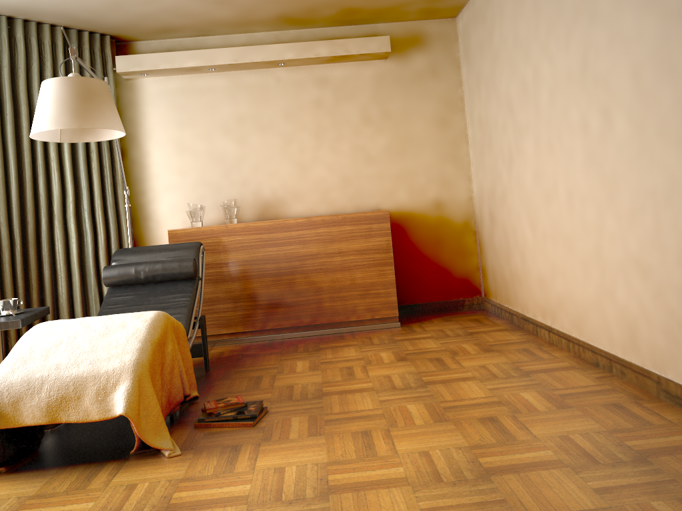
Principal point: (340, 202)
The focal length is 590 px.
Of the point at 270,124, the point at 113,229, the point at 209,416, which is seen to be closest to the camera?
the point at 209,416

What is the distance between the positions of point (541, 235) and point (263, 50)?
2564 mm

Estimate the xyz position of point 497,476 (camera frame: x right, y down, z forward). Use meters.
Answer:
(0.50, 0.88, 1.89)

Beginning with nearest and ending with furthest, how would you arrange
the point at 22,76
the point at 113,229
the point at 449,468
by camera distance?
the point at 449,468
the point at 22,76
the point at 113,229

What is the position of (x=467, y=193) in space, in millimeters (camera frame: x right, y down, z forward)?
(1065, -79, 4964)

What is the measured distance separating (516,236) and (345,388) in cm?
172

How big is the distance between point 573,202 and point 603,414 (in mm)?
1165

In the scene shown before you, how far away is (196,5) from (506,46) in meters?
2.18

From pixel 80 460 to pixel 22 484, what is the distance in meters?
0.23

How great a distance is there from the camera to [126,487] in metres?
2.06

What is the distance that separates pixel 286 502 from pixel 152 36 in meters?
3.97

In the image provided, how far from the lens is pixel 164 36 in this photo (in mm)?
4793

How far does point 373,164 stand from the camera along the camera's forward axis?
16.2 feet

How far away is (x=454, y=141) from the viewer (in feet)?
16.3

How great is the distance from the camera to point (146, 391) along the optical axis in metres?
2.34

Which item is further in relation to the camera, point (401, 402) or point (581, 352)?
point (581, 352)

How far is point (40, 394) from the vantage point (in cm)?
228

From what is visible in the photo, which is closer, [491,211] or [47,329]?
[47,329]

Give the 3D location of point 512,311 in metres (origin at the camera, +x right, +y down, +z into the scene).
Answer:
(1.23, 0.78, 4.23)

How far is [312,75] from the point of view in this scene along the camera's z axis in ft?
16.2

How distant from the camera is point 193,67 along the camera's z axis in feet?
15.3

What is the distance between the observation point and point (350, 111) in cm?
494

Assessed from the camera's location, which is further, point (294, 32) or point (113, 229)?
point (294, 32)
